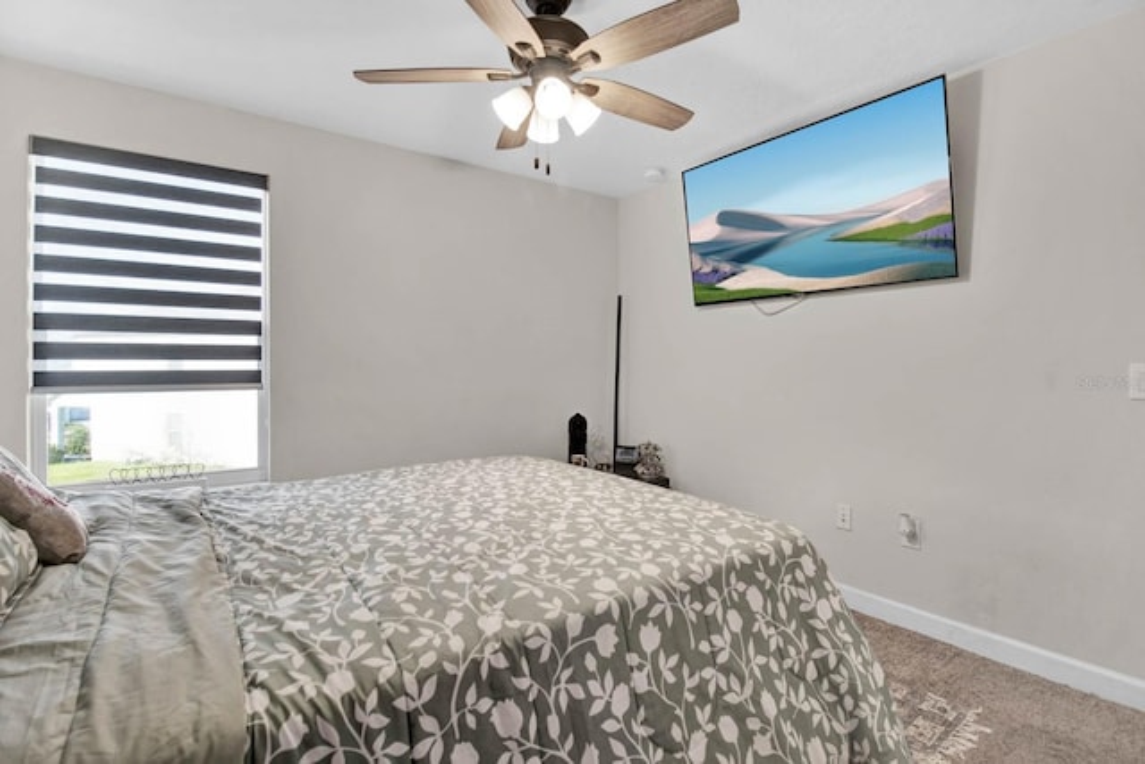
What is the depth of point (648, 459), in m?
3.396
